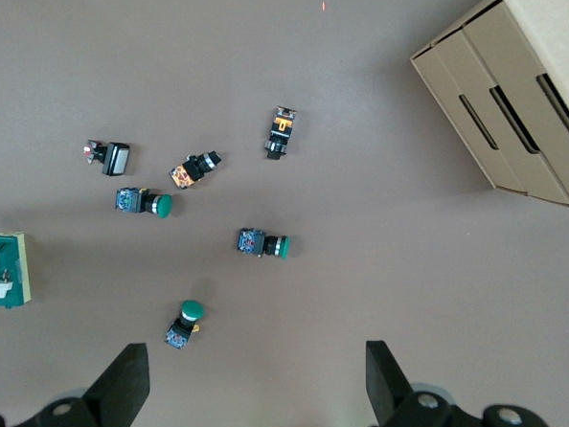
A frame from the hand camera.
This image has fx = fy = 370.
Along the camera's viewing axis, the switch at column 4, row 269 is 22.9 inches out.
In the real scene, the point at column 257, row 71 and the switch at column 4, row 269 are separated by 20.0 inches, point to point.
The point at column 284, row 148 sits 21.8 inches from the camera.
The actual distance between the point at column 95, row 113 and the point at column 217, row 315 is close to 15.0 inches.
